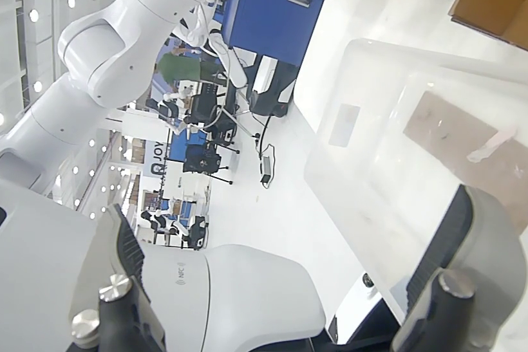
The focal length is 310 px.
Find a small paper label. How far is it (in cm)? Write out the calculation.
Pixel: (341, 125)
Endpoints: (337, 145), (350, 105)
Apparent span = √((350 − 337)² + (145 − 105)²) = 42 px
Actual span ≈ 5.7 cm
Depth = focal length × actual span / apparent span = 310 × 5.7 / 42 = 42.1 cm
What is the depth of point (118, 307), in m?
0.08
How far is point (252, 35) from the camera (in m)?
1.37
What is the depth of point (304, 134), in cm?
252.3
